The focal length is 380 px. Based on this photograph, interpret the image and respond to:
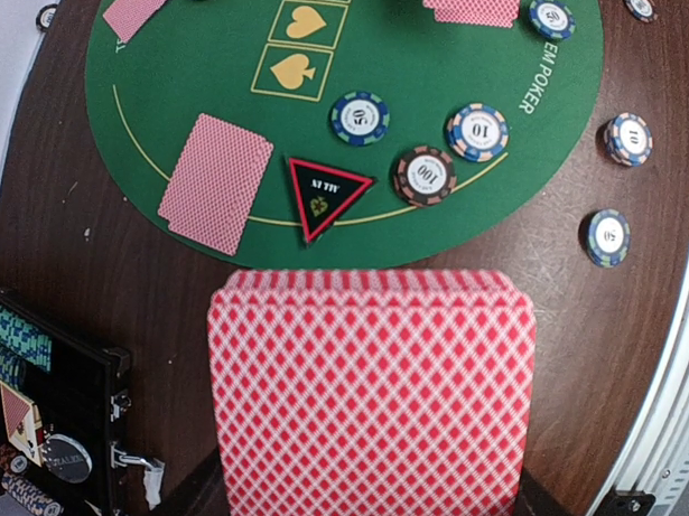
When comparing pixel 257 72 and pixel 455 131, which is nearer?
pixel 455 131

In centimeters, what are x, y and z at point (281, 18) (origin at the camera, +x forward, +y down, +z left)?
(26.1, -19.4, 5.2)

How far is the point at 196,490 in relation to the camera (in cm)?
6.3

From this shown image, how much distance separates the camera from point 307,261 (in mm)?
269

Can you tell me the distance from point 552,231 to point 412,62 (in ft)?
0.536

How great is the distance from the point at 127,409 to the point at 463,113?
365 mm

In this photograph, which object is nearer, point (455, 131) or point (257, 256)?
point (455, 131)

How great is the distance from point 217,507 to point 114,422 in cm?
28.7

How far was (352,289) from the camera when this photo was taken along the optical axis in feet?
0.224

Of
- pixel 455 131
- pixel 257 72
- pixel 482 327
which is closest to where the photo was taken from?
pixel 482 327

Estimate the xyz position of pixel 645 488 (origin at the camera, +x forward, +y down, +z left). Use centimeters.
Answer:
(24.3, 23.0, -30.1)

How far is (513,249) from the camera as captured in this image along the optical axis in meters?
0.254

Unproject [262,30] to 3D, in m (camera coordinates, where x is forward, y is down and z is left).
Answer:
(0.263, -0.184, 0.067)

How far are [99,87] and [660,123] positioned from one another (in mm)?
509

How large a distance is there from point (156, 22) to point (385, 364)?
1.194 feet

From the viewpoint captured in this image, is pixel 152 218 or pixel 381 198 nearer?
pixel 381 198

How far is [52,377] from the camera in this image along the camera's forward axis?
28.1 cm

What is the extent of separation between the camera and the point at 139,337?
0.291 m

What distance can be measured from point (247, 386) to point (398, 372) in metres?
0.030

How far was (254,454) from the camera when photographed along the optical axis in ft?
0.228

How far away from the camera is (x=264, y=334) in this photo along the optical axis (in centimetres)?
6.9

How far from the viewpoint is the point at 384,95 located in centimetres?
25.6

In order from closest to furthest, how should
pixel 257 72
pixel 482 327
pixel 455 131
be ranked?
pixel 482 327 → pixel 455 131 → pixel 257 72
